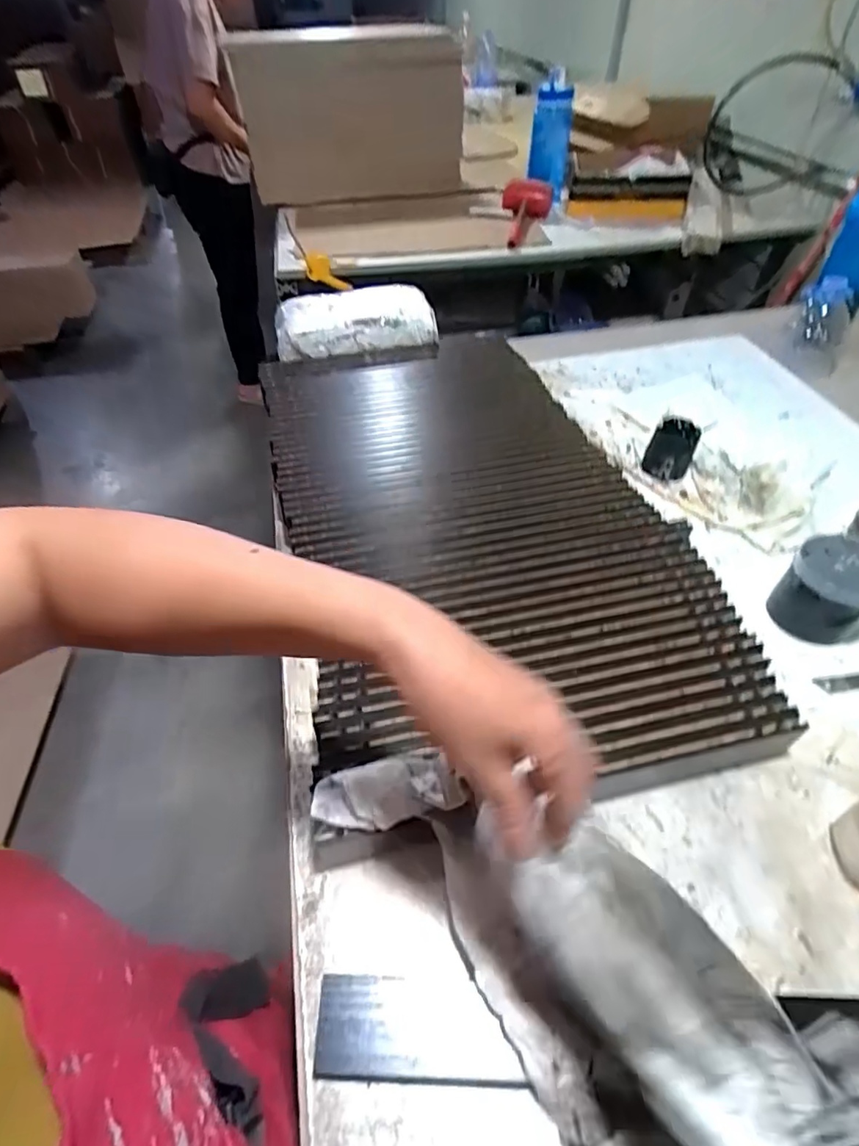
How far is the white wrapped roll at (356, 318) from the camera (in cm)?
90.8
